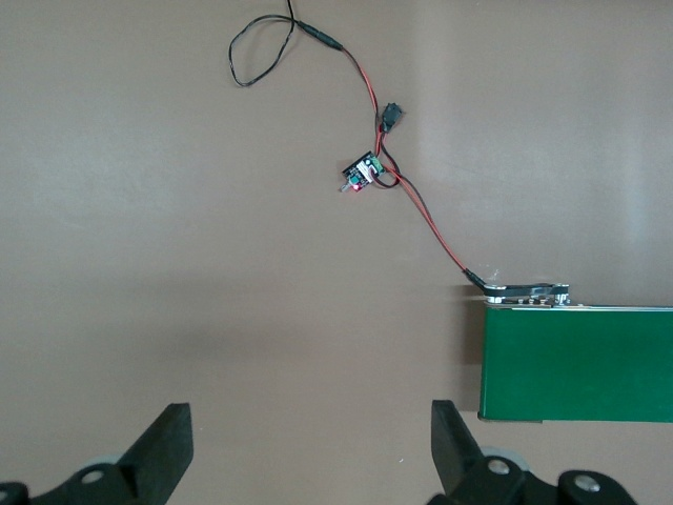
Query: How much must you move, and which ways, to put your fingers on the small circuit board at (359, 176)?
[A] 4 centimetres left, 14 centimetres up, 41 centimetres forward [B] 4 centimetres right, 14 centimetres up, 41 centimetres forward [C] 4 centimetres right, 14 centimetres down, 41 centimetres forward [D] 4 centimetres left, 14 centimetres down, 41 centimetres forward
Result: [B]
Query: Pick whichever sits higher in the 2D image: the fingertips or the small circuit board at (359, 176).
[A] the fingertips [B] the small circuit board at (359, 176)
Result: [B]
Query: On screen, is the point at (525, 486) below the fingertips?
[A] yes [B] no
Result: [A]
